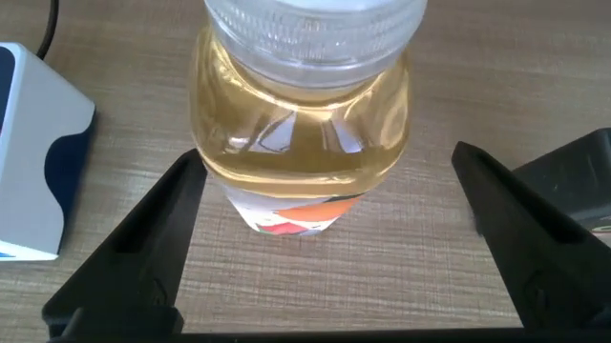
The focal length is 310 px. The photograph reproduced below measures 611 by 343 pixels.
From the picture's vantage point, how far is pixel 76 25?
260mm

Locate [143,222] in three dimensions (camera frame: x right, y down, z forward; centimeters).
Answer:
(-4.1, 1.4, 8.1)

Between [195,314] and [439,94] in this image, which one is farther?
[439,94]

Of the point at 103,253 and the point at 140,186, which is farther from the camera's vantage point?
the point at 140,186

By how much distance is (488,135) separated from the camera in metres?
0.24

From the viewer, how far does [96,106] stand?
0.753 ft

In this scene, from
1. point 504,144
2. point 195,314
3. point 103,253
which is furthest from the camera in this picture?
point 504,144

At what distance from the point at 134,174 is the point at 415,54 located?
0.24 metres

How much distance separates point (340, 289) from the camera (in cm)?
19.0

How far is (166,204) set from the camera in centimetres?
8.7

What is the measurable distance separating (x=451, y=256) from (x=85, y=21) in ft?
1.12

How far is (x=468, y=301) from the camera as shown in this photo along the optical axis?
19.1 centimetres

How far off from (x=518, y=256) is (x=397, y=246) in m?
0.12

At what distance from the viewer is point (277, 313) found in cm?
18.4

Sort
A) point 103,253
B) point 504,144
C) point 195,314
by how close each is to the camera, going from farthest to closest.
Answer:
point 504,144, point 195,314, point 103,253

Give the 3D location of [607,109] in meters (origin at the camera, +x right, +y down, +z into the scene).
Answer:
(0.247, -0.049, 0.250)

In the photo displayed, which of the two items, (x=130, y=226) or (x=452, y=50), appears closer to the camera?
(x=130, y=226)

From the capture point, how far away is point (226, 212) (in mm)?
206

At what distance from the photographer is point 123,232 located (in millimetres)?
77

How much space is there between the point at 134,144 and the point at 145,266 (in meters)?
0.18

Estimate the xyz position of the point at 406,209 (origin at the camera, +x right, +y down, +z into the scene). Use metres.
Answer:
(0.070, 0.027, 0.211)

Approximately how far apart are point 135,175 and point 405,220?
0.610 feet

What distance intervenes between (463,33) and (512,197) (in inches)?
9.59
